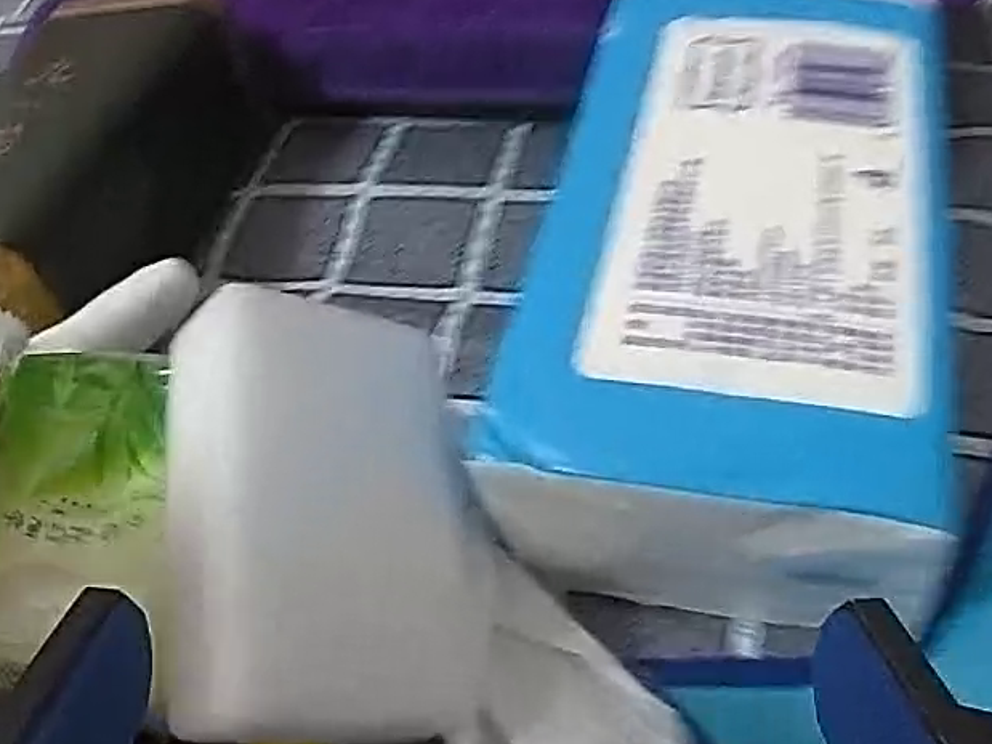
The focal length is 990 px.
- How far away from the viewer does the white sponge block sit in metres? Number only.
= 0.165
- How far away from the viewer does the blue tissue pack sit in metres? Number only.
= 0.175
- Wider than 0.1 m? I mean the white sponge block. Reply YES or NO.
= NO.
